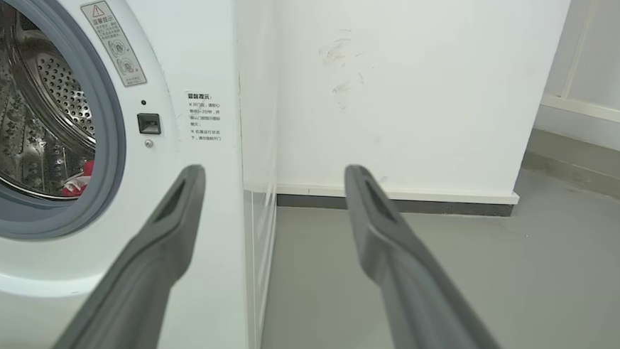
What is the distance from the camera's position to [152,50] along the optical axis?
31.0cm

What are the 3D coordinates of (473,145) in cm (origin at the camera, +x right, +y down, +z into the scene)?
(44.3, -8.2, 101.0)

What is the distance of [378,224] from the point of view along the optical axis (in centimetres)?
9.1

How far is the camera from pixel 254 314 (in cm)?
52.7

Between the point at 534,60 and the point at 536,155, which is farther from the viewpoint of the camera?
the point at 536,155

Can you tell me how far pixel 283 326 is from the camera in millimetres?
723

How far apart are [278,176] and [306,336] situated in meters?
0.485

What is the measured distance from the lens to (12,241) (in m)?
0.430

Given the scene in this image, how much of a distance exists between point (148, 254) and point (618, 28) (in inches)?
68.49

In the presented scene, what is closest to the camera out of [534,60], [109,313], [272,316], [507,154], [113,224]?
[109,313]

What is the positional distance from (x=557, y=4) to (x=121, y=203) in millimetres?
1023

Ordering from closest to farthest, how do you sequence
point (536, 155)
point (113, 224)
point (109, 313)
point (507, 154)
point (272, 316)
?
1. point (109, 313)
2. point (113, 224)
3. point (272, 316)
4. point (507, 154)
5. point (536, 155)

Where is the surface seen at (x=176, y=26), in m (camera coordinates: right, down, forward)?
(-0.115, -0.128, 0.285)

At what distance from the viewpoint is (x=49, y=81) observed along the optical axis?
676 mm

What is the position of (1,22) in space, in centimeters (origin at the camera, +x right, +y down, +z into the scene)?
(-59.4, -29.3, 58.5)

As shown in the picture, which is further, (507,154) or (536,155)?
(536,155)

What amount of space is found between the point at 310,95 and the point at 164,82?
65.2 centimetres

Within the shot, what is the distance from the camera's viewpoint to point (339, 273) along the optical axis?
865 millimetres

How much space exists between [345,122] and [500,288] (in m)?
0.539

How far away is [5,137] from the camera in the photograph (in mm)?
546

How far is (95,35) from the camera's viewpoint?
12.02 inches

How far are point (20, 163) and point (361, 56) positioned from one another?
773mm
